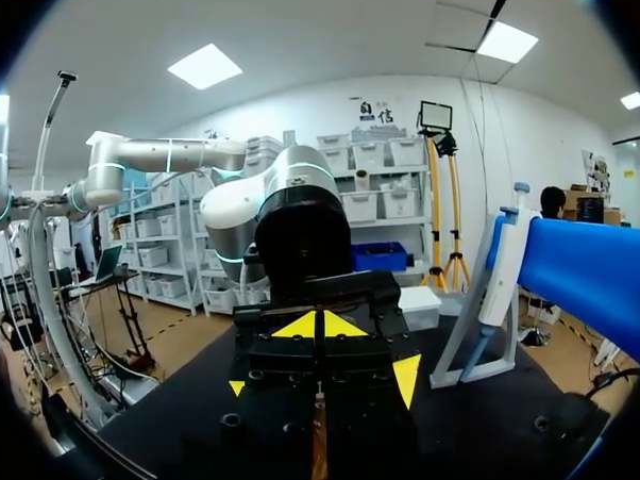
point x=308, y=55 camera depth - 1.67 m.
measured depth of the pipette at x=505, y=264 - 0.16 m.
farther from lens, point x=204, y=122 or point x=374, y=106 - Point x=204, y=122.
